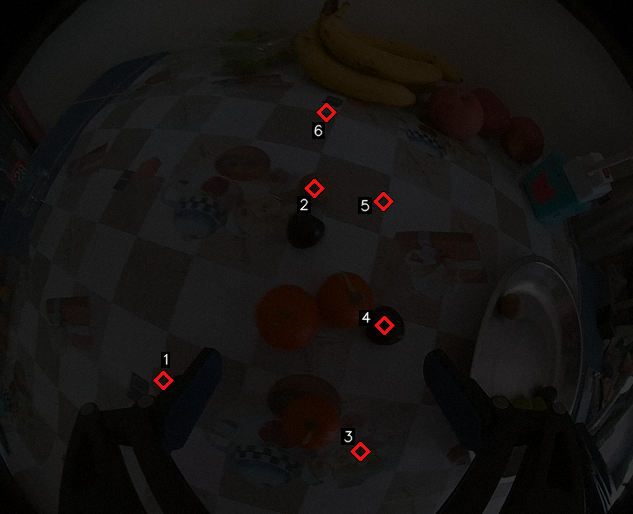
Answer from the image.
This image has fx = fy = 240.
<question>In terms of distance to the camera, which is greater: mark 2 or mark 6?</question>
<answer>mark 6</answer>
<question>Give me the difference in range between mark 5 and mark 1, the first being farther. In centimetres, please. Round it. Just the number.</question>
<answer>5</answer>
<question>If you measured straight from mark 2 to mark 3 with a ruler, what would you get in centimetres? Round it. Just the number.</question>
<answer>20</answer>
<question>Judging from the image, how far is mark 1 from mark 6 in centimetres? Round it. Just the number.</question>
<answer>29</answer>
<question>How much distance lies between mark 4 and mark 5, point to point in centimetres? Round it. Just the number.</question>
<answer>11</answer>
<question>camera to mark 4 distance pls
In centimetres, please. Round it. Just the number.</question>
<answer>16</answer>
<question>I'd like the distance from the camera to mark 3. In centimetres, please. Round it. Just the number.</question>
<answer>15</answer>
